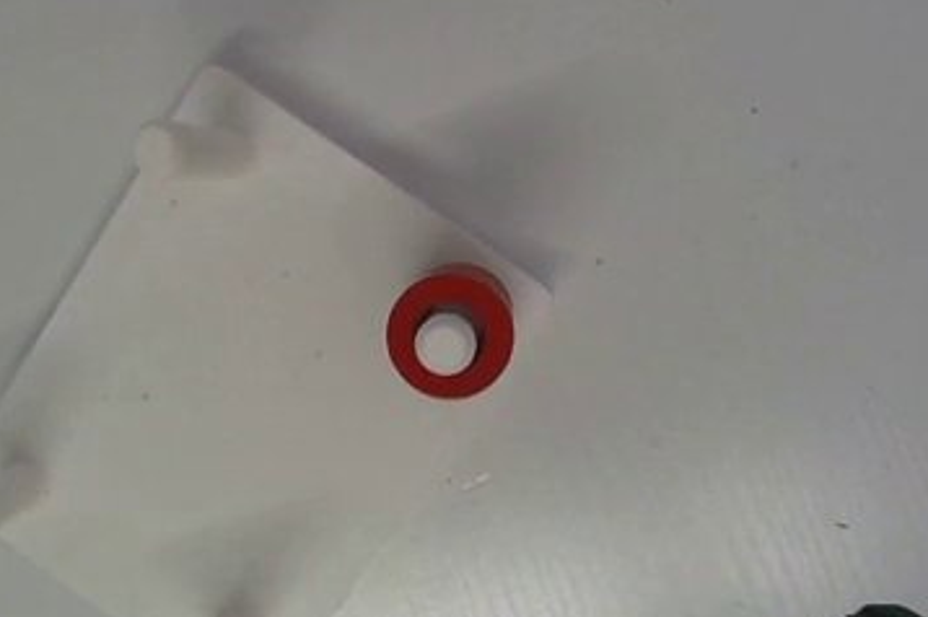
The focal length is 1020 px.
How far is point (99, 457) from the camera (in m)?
0.305
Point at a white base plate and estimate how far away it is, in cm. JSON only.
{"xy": [219, 418], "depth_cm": 29.9}
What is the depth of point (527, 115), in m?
0.287
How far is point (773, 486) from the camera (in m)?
0.291
